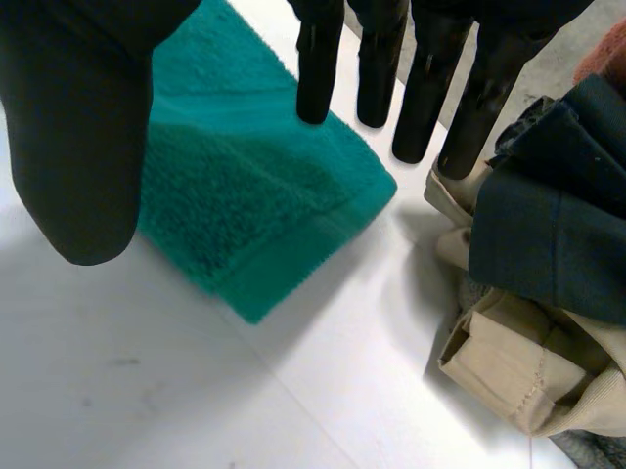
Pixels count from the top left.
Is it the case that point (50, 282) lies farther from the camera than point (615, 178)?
no
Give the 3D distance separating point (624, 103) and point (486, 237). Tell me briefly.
roughly 6.9 centimetres
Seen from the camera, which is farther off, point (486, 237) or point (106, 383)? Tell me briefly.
Point (486, 237) is the farther one.
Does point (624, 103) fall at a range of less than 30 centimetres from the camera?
yes
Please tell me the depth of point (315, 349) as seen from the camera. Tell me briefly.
Roughly 15.2 centimetres from the viewpoint.
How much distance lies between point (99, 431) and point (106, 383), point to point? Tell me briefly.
Estimated: 1.1 centimetres.
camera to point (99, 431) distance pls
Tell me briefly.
Roughly 9.5 centimetres.
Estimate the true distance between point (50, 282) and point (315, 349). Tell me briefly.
approx 9.3 centimetres
